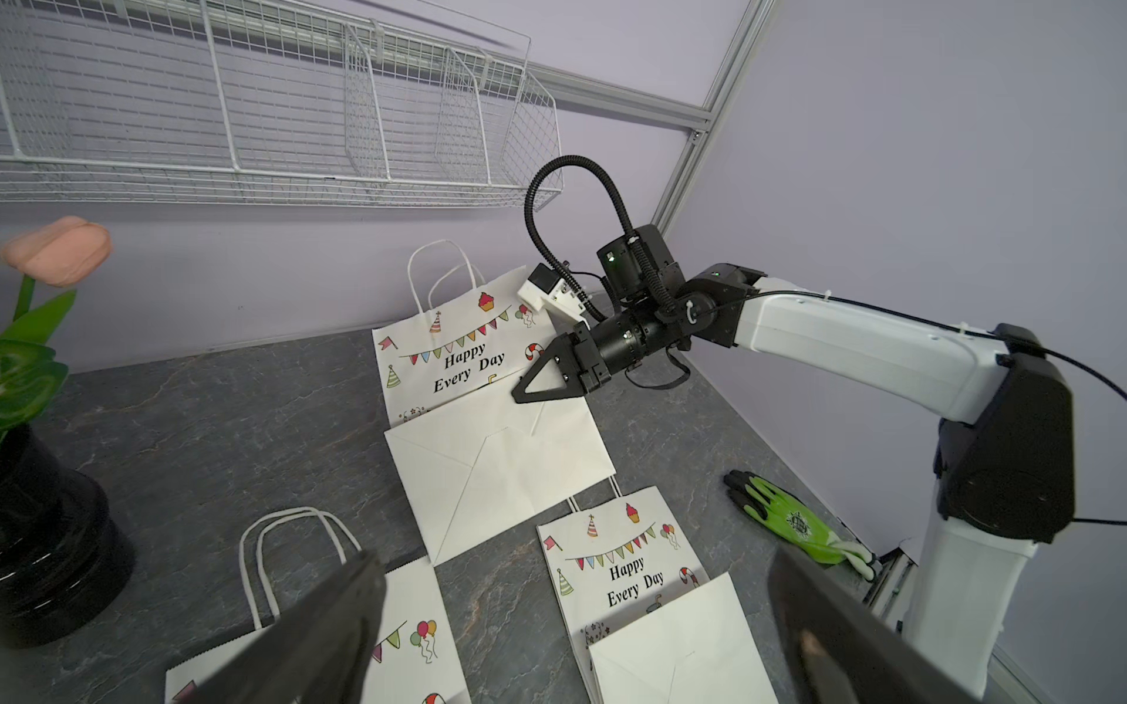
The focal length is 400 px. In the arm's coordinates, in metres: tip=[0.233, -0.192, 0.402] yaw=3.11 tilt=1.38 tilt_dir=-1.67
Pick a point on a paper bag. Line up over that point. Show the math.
Paper bag: at (412, 668)
Spot straight below the gripper: below the image
Error right in the image ≈ -0.030 m
Error up in the image ≈ 0.070 m
Image right, in the arm's axes = (cos(yaw), sin(yaw)) = (cos(3.11), sin(3.11)) = (-1.000, 0.032)
Image up, in the arm's axes = (-sin(yaw), cos(yaw)) = (-0.032, -1.000)
Move = error right × image right + error up × image up = -0.030 × (-1.000, 0.032) + 0.070 × (-0.032, -1.000) = (0.028, -0.071) m
Target = tip + move = (0.233, -0.192) + (0.028, -0.071) = (0.261, -0.263) m
Distance to move = √(0.028² + (-0.071)²) = 0.076 m
Lined up already (within 0.02 m)? 0.076 ≥ 0.02, so no
